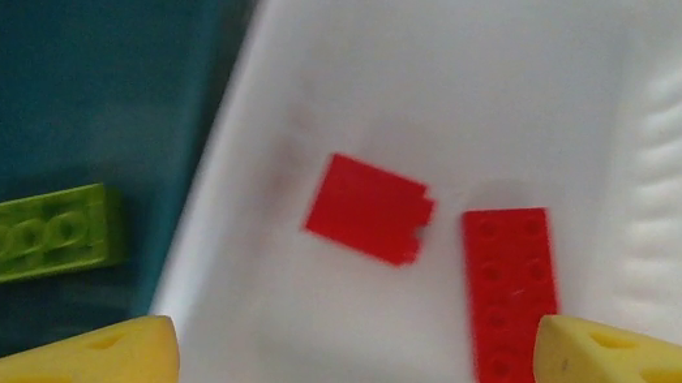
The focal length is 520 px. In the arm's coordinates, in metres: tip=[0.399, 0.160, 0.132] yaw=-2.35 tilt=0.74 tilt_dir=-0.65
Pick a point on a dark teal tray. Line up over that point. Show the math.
Dark teal tray: at (85, 77)
Where the gripper would land: (388, 316)
Error right in the picture: about -0.143 m
Error up in the picture: about 0.109 m
Picture right, in the arm's axes = (cos(yaw), sin(yaw)) = (cos(-2.35), sin(-2.35)) = (-0.703, -0.711)
Picture up, in the arm's axes = (-sin(yaw), cos(yaw)) = (0.711, -0.703)
Move = error right * picture right + error up * picture up = -0.143 * (-0.703, -0.711) + 0.109 * (0.711, -0.703) = (0.178, 0.025) m
Target = tip + move = (0.399, 0.160) + (0.178, 0.025) = (0.577, 0.185) m
Distance to move = sqrt(0.178^2 + 0.025^2) = 0.180 m
Lined up before the move (within 0.02 m)? 0.180 >= 0.02, so no
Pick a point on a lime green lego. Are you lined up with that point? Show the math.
Lime green lego: at (64, 231)
Where the gripper would land: (388, 316)
Error right in the picture: about -0.130 m
Error up in the picture: about 0.033 m
Picture right, in the arm's axes = (cos(yaw), sin(yaw)) = (cos(-2.35), sin(-2.35)) = (-0.703, -0.711)
Picture up, in the arm's axes = (-sin(yaw), cos(yaw)) = (0.711, -0.703)
Move = error right * picture right + error up * picture up = -0.130 * (-0.703, -0.711) + 0.033 * (0.711, -0.703) = (0.115, 0.069) m
Target = tip + move = (0.399, 0.160) + (0.115, 0.069) = (0.514, 0.229) m
Distance to move = sqrt(0.115^2 + 0.069^2) = 0.134 m
Lined up (within 0.02 m)? 0.134 >= 0.02, so no
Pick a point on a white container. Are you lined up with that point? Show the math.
White container: at (514, 22)
Where the gripper would land: (388, 316)
Error right in the picture: about 0.060 m
Error up in the picture: about 0.127 m
Picture right, in the arm's axes = (cos(yaw), sin(yaw)) = (cos(-2.35), sin(-2.35)) = (-0.703, -0.711)
Picture up, in the arm's axes = (-sin(yaw), cos(yaw)) = (0.711, -0.703)
Move = error right * picture right + error up * picture up = 0.060 * (-0.703, -0.711) + 0.127 * (0.711, -0.703) = (0.048, -0.132) m
Target = tip + move = (0.399, 0.160) + (0.048, -0.132) = (0.447, 0.028) m
Distance to move = sqrt(0.048^2 + (-0.132)^2) = 0.140 m
Lined up (within 0.02 m)? 0.140 >= 0.02, so no
